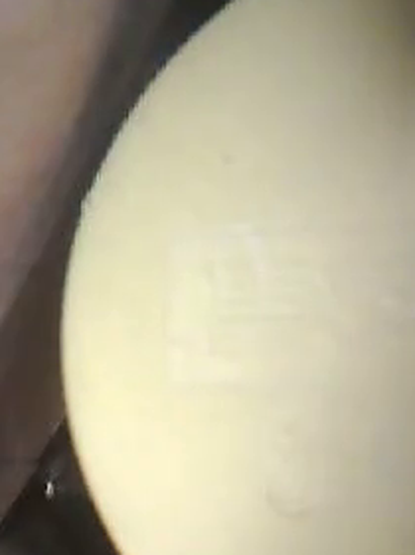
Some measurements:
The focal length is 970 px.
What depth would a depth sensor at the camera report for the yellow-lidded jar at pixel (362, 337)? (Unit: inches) 3.2 in
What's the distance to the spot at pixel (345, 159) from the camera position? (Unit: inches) 3.3 in
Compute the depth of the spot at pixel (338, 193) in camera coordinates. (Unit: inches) 3.3 in
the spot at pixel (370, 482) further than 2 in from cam Yes
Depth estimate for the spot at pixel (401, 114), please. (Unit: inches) 3.3 in
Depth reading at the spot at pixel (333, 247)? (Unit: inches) 3.3 in
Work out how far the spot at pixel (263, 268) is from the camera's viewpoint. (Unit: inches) 3.4 in
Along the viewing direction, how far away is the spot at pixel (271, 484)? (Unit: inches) 3.3 in
